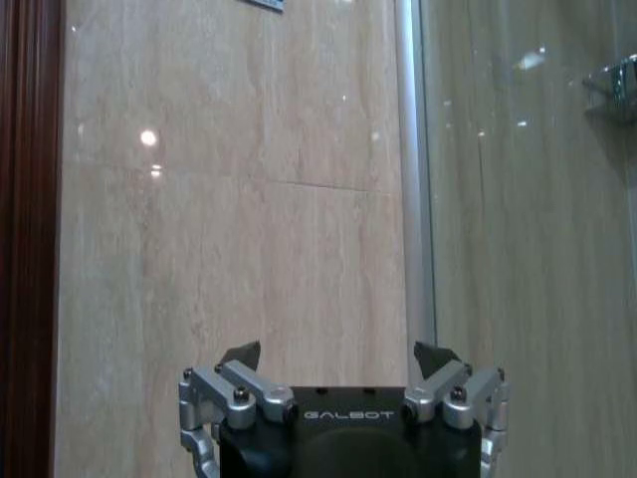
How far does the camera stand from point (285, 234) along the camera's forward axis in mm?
492

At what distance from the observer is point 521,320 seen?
712mm

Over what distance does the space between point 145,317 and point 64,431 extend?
0.122 metres

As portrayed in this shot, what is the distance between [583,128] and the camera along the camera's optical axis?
0.900 metres

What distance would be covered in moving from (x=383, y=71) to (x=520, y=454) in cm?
65.9

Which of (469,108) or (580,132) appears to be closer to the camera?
(469,108)

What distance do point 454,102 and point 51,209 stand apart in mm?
683

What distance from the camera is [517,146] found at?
755mm

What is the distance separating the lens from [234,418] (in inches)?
4.61

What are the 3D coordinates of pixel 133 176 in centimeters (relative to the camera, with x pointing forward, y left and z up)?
(40.9, 24.1, 6.5)

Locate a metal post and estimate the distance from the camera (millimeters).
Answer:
(416, 199), 574 millimeters

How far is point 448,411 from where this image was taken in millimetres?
127

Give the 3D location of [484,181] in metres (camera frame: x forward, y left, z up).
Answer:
(0.690, -0.351, 0.102)

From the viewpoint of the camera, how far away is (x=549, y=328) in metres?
0.756

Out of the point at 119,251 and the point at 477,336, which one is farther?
the point at 477,336

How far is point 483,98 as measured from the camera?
2.336 ft

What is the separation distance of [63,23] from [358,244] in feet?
1.473

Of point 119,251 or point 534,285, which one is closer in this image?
point 119,251
